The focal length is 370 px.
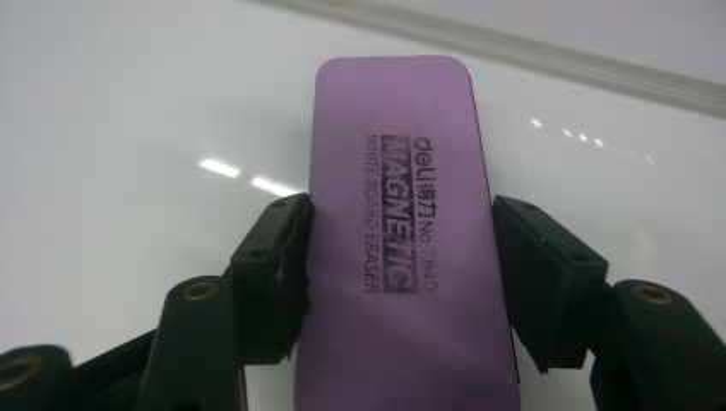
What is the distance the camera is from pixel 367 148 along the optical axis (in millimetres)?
102

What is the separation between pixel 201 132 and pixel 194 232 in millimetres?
42

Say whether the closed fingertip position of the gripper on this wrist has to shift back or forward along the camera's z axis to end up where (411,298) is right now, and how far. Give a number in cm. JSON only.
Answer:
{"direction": "back", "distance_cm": 2.6}

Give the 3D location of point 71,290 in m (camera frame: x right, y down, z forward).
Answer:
(-0.095, 0.028, 0.120)

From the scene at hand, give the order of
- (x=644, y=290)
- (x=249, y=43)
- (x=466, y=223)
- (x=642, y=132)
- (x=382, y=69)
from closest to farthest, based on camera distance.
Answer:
(x=644, y=290) → (x=466, y=223) → (x=382, y=69) → (x=642, y=132) → (x=249, y=43)

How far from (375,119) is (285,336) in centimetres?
6.4

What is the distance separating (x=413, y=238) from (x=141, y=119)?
124mm

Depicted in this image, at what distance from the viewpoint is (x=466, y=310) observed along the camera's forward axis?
0.278 ft

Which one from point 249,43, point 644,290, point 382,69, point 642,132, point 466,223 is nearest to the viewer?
point 644,290

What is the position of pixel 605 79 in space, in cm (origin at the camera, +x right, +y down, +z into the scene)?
(10.1, -5.2, 15.4)

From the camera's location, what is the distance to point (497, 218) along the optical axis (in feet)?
0.30

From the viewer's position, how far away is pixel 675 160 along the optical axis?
138 millimetres

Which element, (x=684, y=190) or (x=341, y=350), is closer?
(x=341, y=350)

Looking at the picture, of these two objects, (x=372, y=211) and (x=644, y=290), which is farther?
(x=372, y=211)

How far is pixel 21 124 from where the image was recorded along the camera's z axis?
0.15 metres

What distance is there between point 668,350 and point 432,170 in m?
0.06

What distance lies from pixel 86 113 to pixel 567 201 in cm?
19.0

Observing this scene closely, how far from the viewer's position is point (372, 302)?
3.38 inches

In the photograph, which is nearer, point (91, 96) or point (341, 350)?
point (341, 350)

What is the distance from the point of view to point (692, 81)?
0.15 metres

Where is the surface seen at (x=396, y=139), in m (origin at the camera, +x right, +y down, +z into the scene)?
(0.009, -0.018, 0.103)

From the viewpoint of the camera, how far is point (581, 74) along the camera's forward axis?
0.508 feet

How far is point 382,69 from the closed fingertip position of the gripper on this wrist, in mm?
50

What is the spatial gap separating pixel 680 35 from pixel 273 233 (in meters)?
0.22

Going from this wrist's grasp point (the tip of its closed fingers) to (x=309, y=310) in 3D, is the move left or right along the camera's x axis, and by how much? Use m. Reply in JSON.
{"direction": "left", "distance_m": 0.021}

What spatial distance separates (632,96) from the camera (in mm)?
150

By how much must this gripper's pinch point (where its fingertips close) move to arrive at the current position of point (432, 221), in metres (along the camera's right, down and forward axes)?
(0.009, -0.002, -0.019)
